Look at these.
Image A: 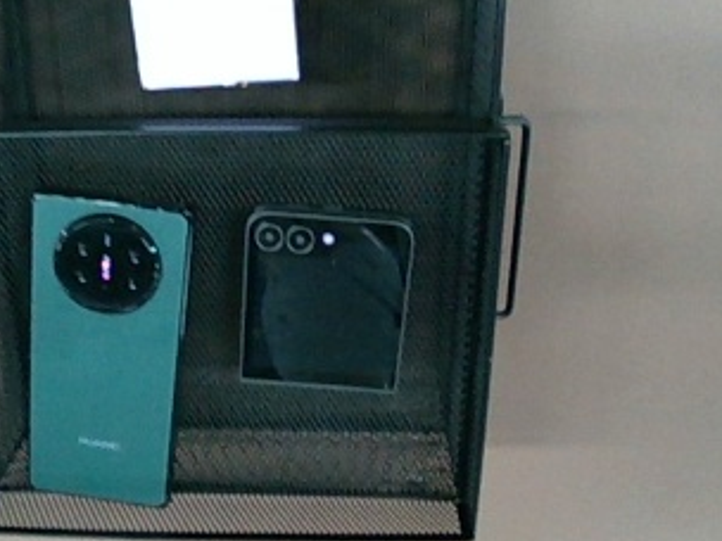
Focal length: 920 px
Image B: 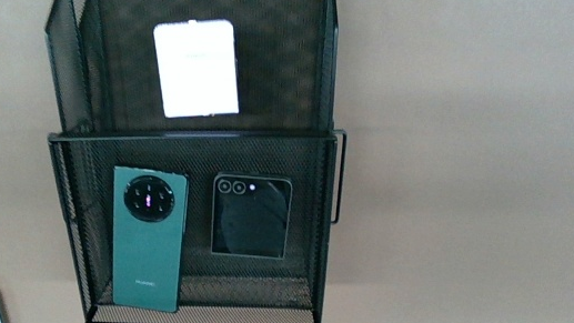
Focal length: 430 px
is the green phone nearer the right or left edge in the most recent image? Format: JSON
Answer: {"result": "left"}
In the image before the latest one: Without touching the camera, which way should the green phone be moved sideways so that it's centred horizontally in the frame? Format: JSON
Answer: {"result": "right"}
